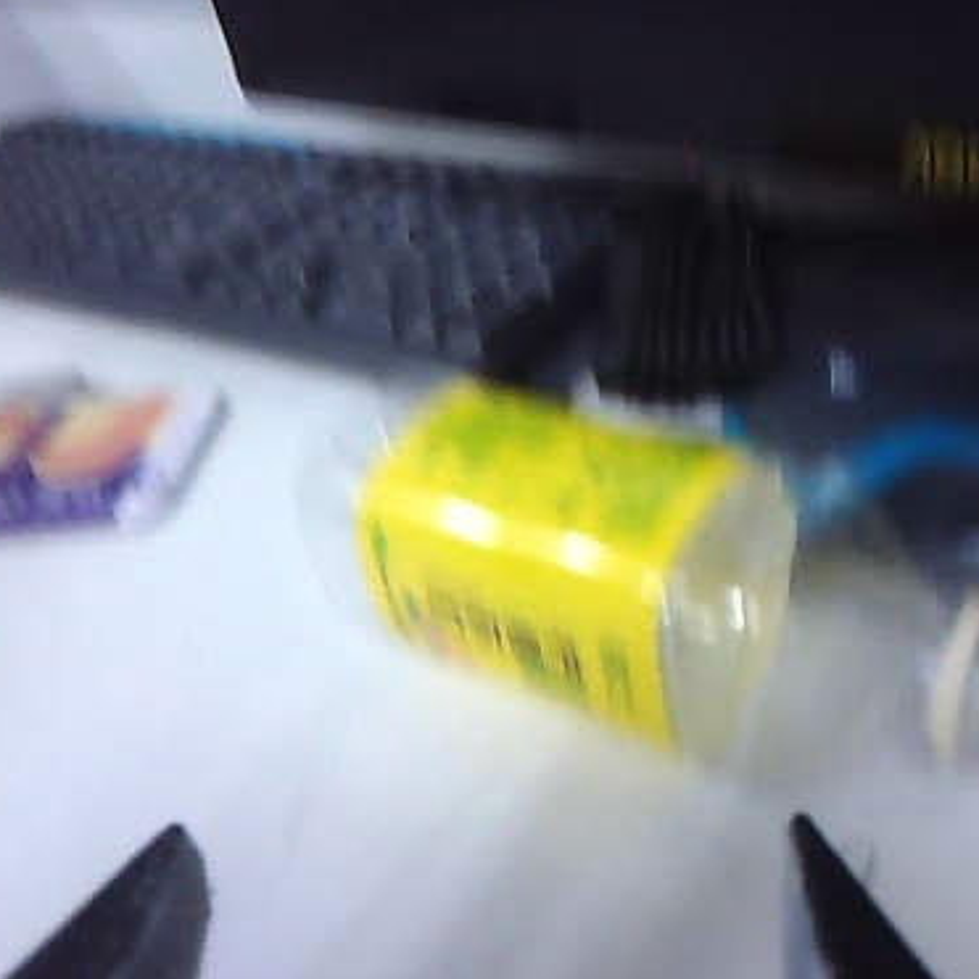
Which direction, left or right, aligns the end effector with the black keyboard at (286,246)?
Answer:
left
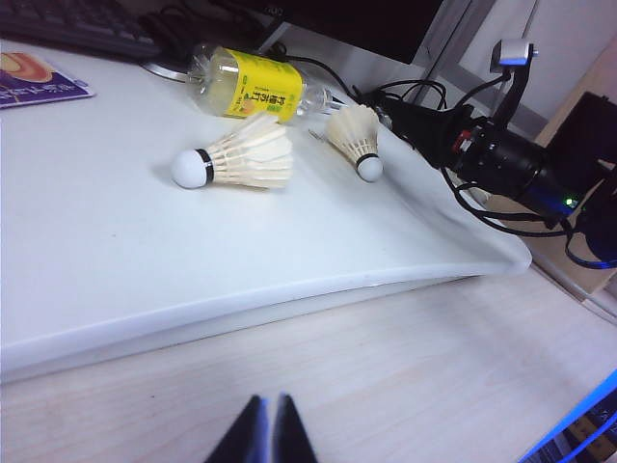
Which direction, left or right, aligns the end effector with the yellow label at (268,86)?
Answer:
left
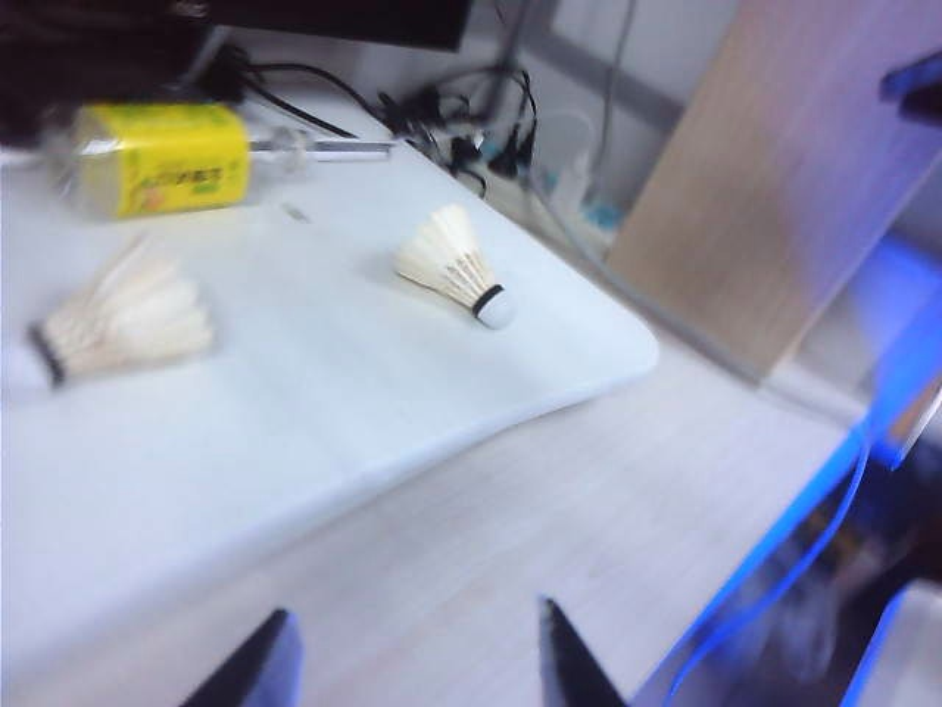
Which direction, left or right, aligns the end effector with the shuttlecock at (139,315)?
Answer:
left
